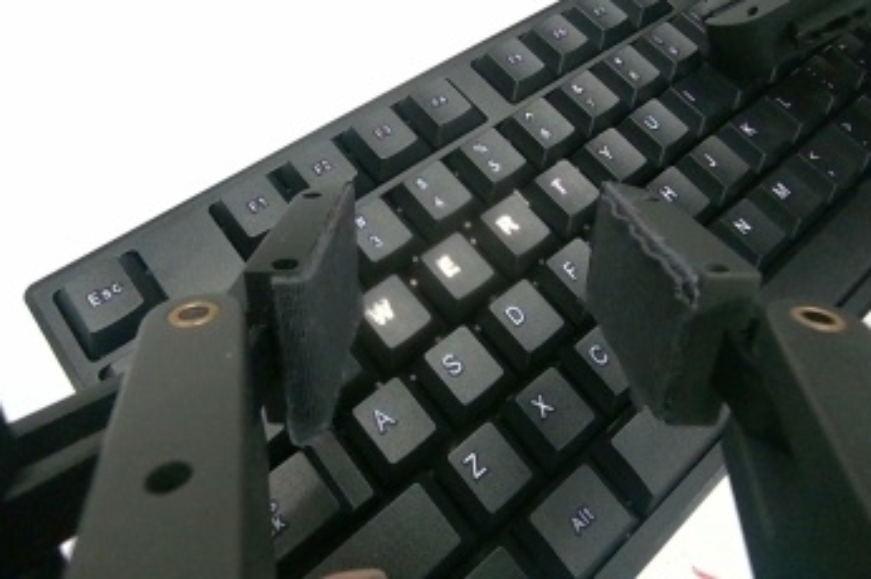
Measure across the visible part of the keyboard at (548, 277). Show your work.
Actual size: about 13.1 cm
Endpoints: (436, 68), (680, 520)
Size in pixels = sqrt((680 - 436)^2 + (520 - 68)^2) = 514 px
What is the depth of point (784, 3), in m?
0.142
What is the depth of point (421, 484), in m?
0.108
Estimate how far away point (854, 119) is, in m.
0.167
